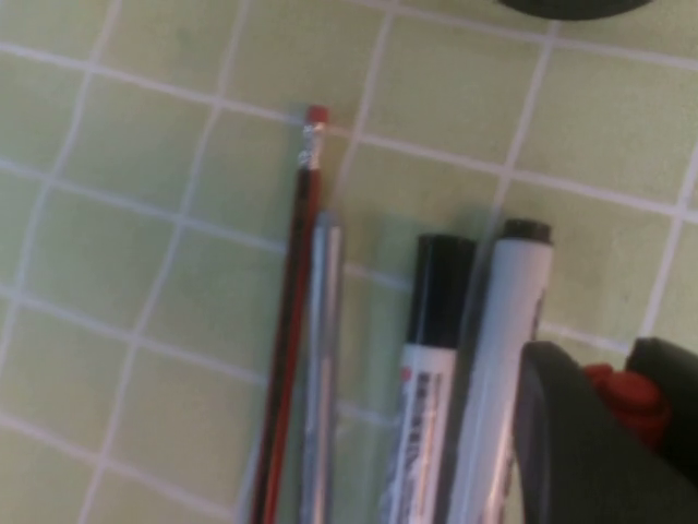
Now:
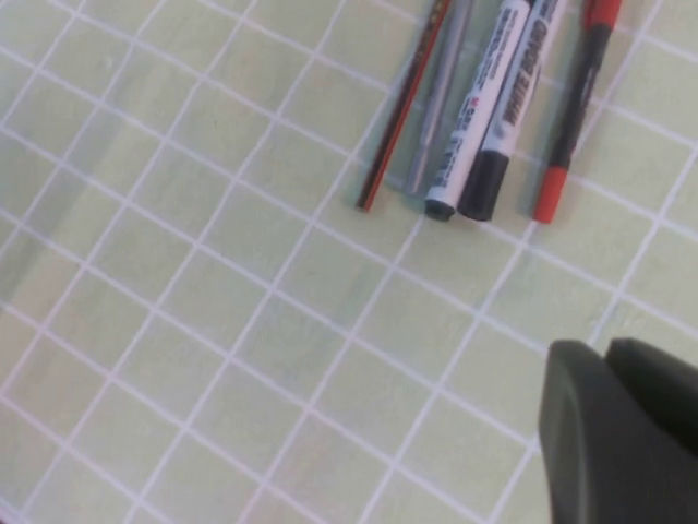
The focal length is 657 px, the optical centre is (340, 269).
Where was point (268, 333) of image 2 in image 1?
out of view
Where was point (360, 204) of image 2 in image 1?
out of view
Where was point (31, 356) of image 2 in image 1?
out of view
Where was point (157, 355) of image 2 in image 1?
out of view
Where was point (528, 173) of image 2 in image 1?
out of view
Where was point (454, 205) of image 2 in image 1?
out of view
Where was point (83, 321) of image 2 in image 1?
out of view
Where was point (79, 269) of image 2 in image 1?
out of view
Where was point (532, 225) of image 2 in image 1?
out of view
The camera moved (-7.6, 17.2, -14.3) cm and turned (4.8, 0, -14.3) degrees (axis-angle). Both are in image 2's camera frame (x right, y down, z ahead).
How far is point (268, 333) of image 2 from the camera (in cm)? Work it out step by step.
In image 1: out of view, so can't triangulate
Depth ≈ 33.6 cm
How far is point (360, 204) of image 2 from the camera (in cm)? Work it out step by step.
In image 1: out of view, so can't triangulate
Depth ≈ 33.9 cm
